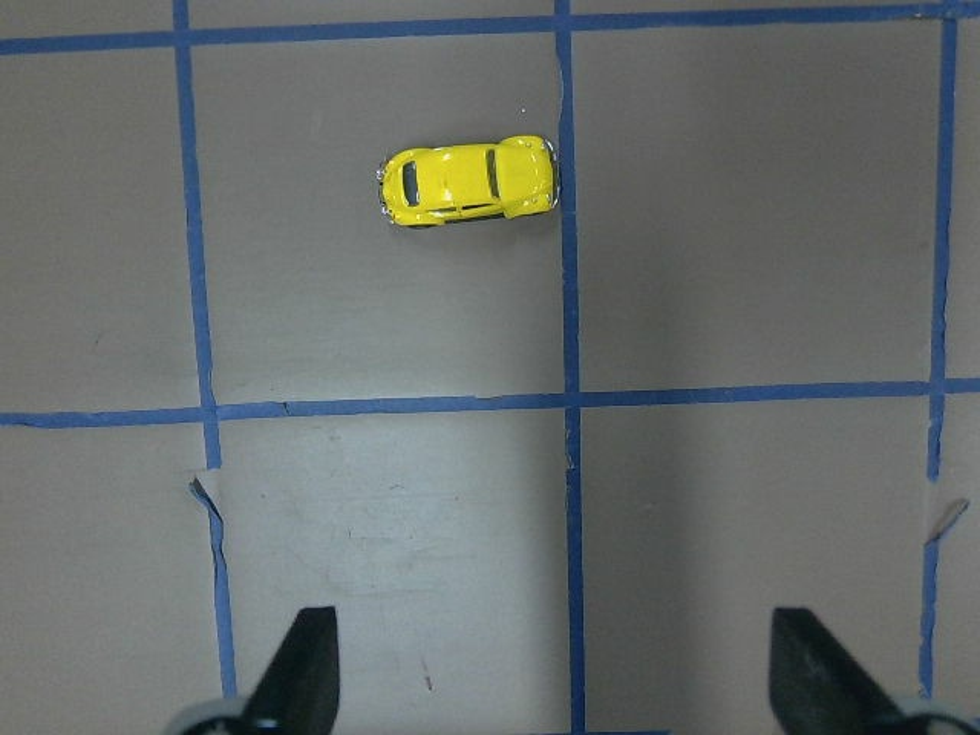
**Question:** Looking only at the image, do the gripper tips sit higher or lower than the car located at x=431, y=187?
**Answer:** lower

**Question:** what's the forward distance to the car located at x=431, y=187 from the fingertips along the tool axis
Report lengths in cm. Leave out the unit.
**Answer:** 27.7

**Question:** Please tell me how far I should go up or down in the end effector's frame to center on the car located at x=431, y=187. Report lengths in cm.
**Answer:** up: 13.5

